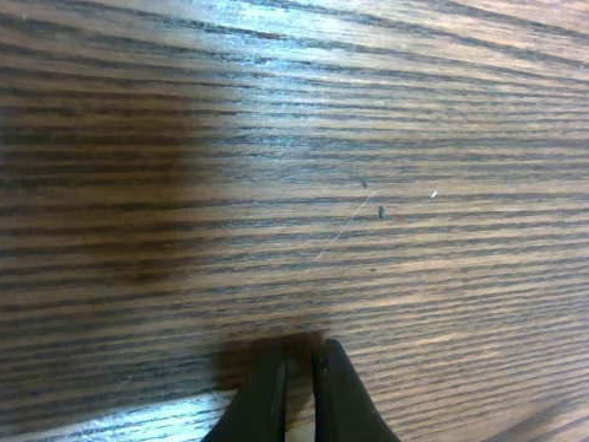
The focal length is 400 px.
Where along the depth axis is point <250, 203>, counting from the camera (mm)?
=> 83 mm
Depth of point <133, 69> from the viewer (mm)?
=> 70 mm
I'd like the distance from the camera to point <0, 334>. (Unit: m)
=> 0.08 m
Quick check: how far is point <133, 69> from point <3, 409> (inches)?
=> 3 in
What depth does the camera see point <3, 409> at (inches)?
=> 3 in
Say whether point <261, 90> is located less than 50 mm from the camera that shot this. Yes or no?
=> no
